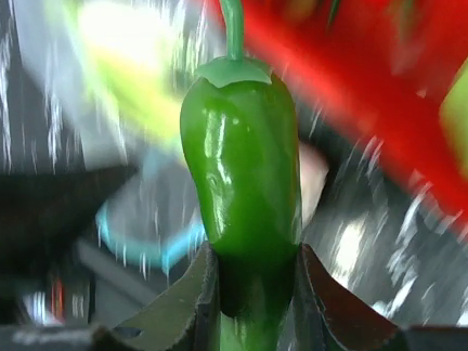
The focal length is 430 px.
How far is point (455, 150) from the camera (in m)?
0.184
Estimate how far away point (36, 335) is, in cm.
3.4
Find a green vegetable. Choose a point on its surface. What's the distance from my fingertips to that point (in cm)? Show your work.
Where the fingertips would meet: at (260, 249), depth ≈ 14.9 cm
Green vegetable: at (237, 121), depth ≈ 10.6 cm
Forward = object depth - fingertip depth = 10.6 - 14.9 = -4.3 cm
Right of the fingertips ≈ -0.5 cm
Down from the fingertips ≈ -3.7 cm
Total distance = sqrt(forward^2 + right^2 + down^2) = sqrt((-4.3)^2 + (-0.5)^2 + (-3.7)^2) = 5.7 cm
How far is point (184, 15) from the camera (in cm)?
35.1
